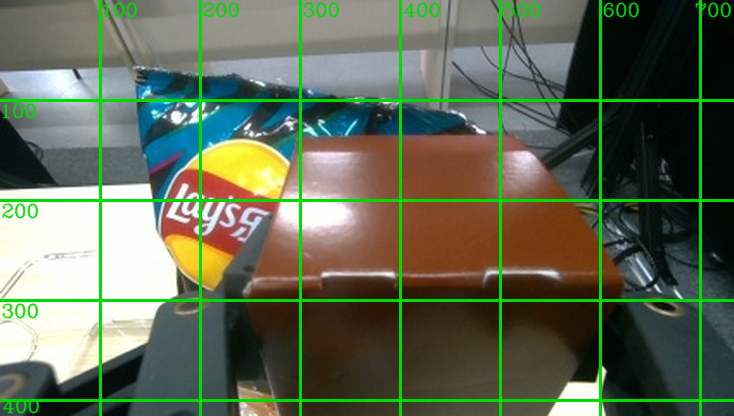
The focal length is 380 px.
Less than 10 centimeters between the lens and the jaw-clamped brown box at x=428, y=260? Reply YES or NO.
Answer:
YES
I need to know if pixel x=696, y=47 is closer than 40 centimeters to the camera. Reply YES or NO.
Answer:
NO
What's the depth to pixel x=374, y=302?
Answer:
6.3 centimeters
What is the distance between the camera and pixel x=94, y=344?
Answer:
27.8 centimeters
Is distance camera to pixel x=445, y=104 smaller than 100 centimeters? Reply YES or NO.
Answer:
NO
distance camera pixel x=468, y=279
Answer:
6.1 centimeters
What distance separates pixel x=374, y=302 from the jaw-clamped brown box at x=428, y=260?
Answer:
1.1 centimeters
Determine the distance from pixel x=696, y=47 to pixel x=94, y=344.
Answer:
125.9 centimeters
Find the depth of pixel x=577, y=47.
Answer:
104.2 centimeters
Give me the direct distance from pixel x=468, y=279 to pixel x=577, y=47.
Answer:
122.5 centimeters
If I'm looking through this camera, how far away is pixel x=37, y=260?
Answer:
34.0 centimeters
